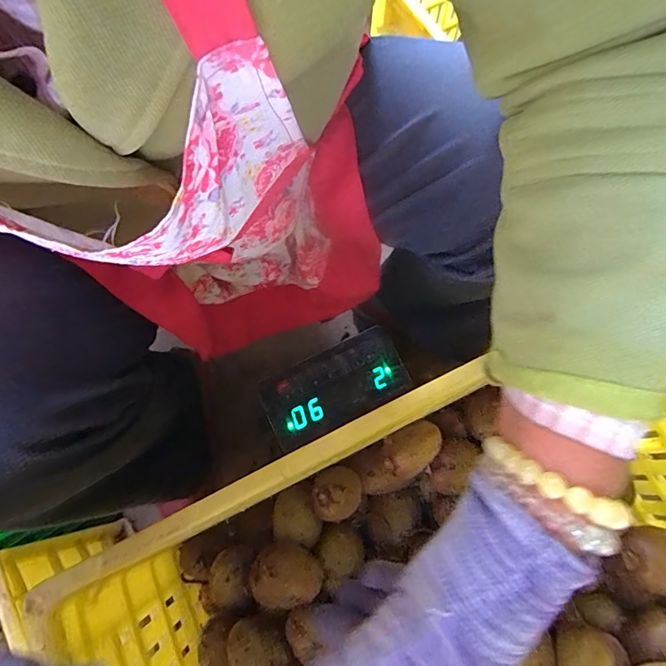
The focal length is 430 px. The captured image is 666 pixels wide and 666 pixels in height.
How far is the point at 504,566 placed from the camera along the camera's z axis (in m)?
0.17

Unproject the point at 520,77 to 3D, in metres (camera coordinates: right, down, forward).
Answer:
(0.087, -0.118, 0.199)

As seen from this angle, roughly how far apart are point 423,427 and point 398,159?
0.25 m

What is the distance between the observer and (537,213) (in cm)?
19.5

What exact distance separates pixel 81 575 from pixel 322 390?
354 mm

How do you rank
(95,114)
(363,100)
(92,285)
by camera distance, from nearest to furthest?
(95,114) → (92,285) → (363,100)

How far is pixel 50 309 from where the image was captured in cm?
25.2

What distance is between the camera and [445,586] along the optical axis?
172mm

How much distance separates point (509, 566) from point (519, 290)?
0.12 meters

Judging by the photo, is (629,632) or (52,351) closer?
(52,351)

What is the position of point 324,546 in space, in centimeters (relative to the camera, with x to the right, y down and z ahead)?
(-0.9, 20.9, 42.1)

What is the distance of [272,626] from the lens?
1.272 feet

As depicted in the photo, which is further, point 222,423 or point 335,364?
point 222,423

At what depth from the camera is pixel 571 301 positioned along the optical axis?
0.17m

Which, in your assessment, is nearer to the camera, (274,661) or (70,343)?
(70,343)

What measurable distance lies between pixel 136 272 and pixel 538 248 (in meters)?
0.27

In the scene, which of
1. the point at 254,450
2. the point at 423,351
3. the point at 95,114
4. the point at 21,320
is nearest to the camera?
the point at 95,114

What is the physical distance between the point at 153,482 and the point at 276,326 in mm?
230

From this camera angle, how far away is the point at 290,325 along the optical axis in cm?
54.2

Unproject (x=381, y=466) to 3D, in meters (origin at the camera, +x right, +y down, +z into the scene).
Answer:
(0.051, 0.142, 0.455)

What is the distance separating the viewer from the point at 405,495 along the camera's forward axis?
1.536ft

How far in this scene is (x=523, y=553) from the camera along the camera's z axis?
165 mm

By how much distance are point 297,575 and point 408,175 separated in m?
0.35
